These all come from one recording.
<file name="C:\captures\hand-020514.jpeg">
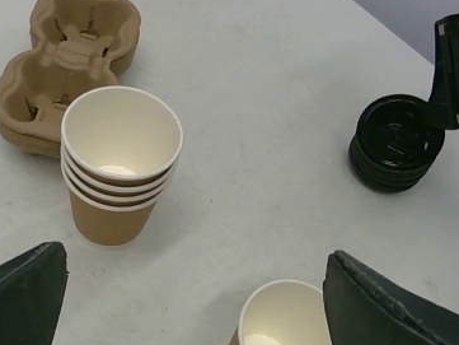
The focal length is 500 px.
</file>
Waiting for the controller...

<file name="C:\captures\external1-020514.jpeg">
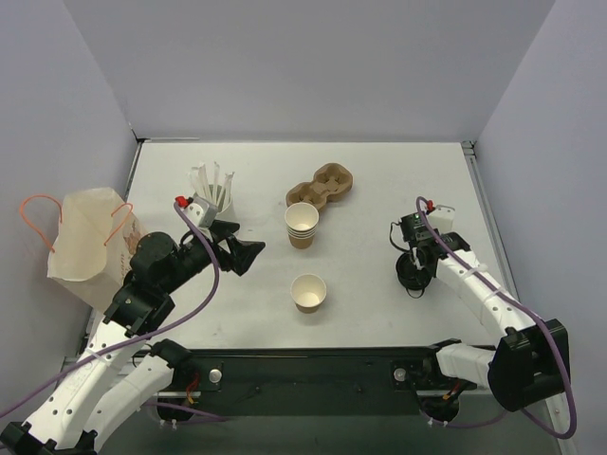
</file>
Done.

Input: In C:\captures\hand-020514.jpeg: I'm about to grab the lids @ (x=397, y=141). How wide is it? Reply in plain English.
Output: The lids @ (x=397, y=141): about 0.089 m.
